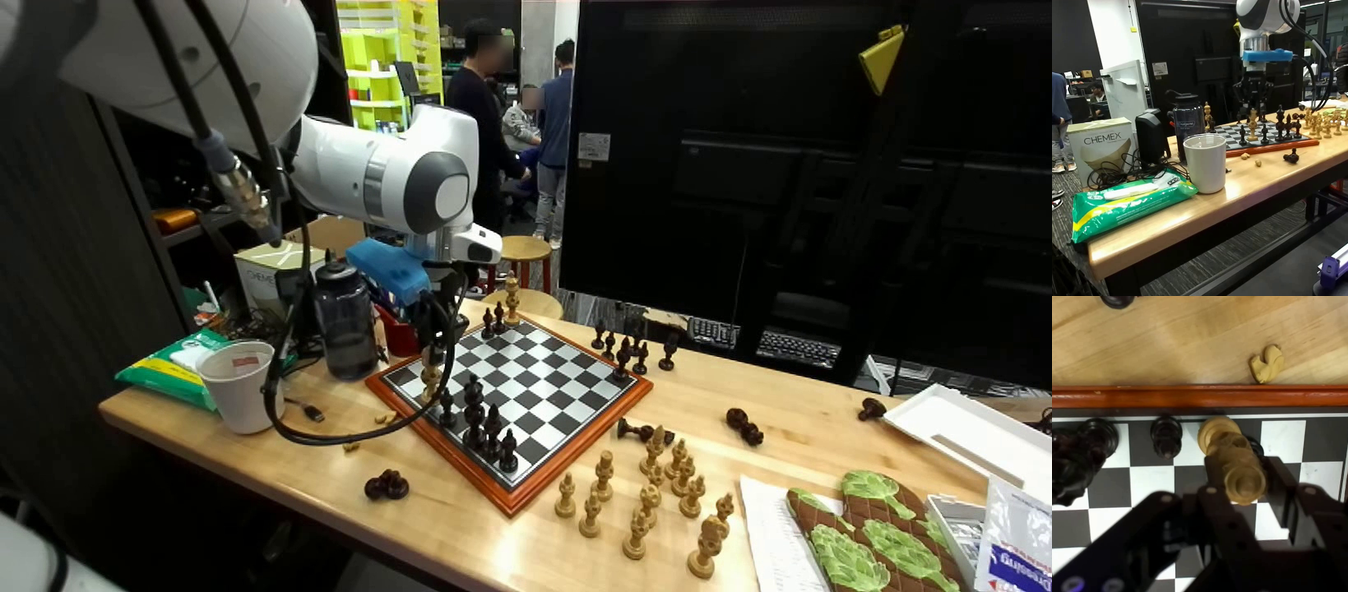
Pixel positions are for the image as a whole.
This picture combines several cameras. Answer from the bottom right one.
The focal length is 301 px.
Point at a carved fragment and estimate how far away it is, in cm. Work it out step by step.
Pixel: (1268, 364)
Endpoints: (1253, 375), (1282, 354)
Size in the image = √((1282 − 1253)² + (375 − 354)²) = 36 px
Real size ≈ 3.1 cm
Depth = focal length × real size / size in the image = 301 × 3.1 / 36 = 25.9 cm
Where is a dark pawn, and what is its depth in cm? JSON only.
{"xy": [1166, 437], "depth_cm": 21.5}
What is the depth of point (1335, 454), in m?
0.282
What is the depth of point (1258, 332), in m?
0.270
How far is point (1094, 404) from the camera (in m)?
0.260
